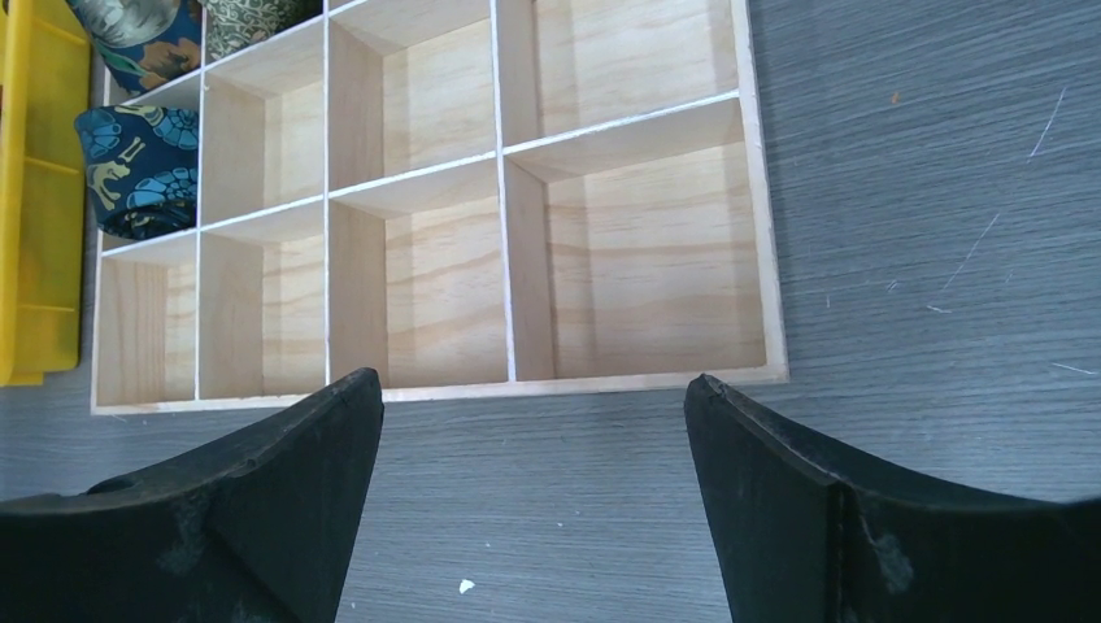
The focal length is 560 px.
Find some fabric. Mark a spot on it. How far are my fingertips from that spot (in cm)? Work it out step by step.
Where the fingertips would meet: pixel (532, 386), depth ~ 14.9 cm
Fabric: pixel (139, 139), depth ~ 35.7 cm
Forward = object depth - fingertip depth = 35.7 - 14.9 = 20.8 cm
Right of the fingertips ~ -25.6 cm
Down from the fingertips ~ -13.3 cm
Total distance = sqrt(forward**2 + right**2 + down**2) = sqrt(20.8**2 + (-25.6)**2 + (-13.3)**2) = 35.6 cm
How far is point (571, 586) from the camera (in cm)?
27.9
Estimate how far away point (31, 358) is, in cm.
44.7
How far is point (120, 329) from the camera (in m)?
0.401
